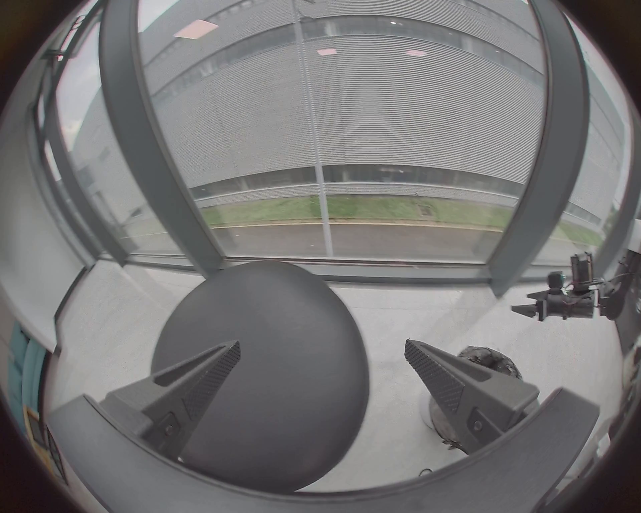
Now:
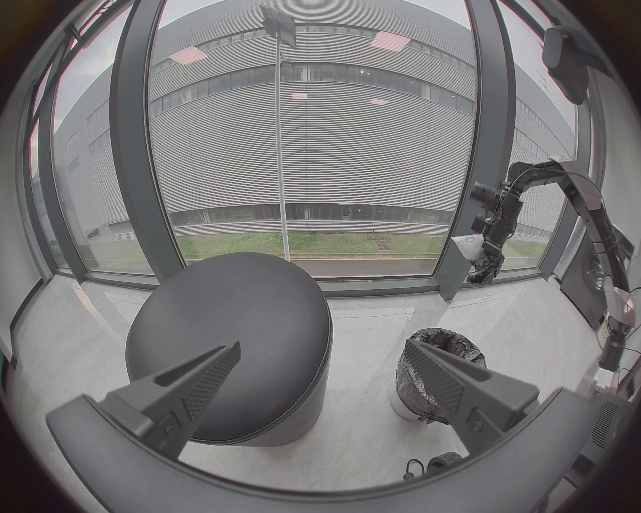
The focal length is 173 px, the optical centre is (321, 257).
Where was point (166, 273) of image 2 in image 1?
[198, 256]
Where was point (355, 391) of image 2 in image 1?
[386, 391]
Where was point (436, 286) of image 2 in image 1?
[489, 278]
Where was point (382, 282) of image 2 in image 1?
[430, 267]
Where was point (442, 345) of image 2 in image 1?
[487, 365]
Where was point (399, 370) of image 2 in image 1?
hidden
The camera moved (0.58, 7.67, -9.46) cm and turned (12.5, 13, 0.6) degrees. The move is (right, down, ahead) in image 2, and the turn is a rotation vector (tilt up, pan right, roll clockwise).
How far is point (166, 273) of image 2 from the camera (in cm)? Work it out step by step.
Same point in image 1: (198, 256)
Lens distortion: too large to triangulate
Depth ≈ 61.5 cm
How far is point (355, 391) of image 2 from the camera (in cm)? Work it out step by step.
Same point in image 1: (386, 391)
Lens distortion: too large to triangulate
Depth ≈ 46.5 cm
